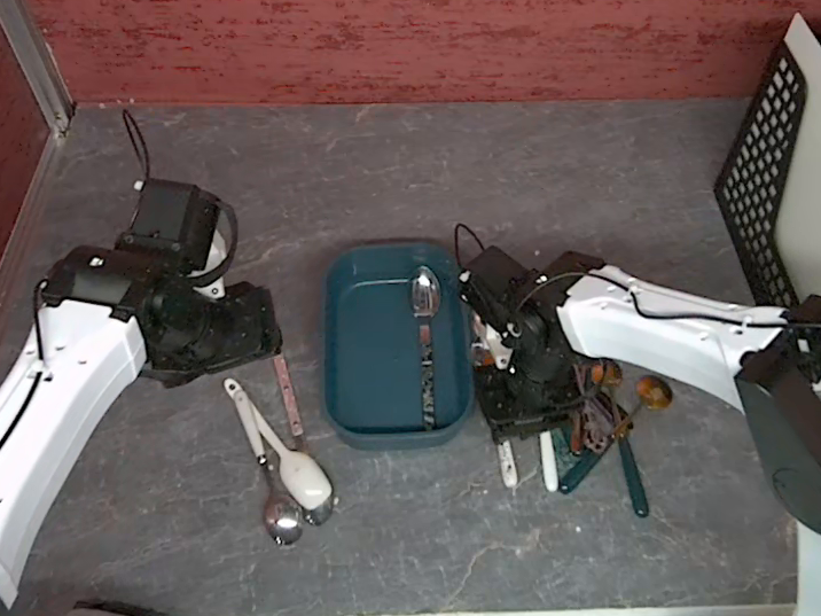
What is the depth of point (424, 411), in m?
0.924
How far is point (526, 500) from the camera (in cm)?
87.5
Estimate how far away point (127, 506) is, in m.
0.866
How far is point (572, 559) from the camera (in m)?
0.836
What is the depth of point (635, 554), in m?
0.841
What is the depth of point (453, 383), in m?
0.954
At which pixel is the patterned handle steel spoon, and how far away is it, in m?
(424, 291), 1.005 m
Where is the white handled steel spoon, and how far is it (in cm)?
(283, 523), 85.8 cm
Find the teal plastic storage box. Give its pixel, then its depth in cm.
(370, 357), 96.4 cm
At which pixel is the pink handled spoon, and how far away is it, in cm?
(284, 517), 86.3 cm
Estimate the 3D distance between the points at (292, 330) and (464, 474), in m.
0.263
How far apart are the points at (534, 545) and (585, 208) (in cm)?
45.1
